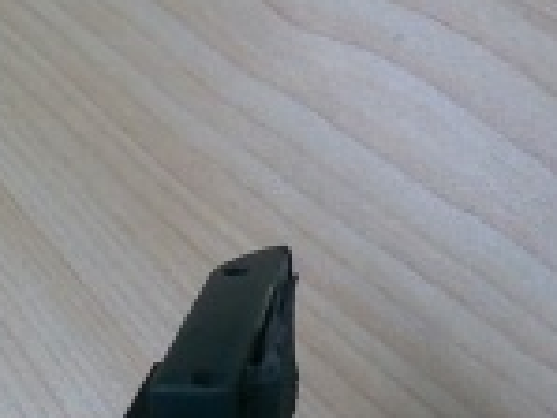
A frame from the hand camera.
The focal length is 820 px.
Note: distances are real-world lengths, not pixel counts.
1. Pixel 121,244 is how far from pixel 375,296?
5.3cm.
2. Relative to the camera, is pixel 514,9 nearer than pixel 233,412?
No.
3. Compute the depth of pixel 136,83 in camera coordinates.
18.5cm.
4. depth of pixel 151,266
16.3cm.
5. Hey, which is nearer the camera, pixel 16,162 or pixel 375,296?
Pixel 375,296.
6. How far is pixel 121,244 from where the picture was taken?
16.7cm.
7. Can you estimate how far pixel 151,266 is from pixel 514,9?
9.2cm.
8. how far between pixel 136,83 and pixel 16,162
3.1cm.
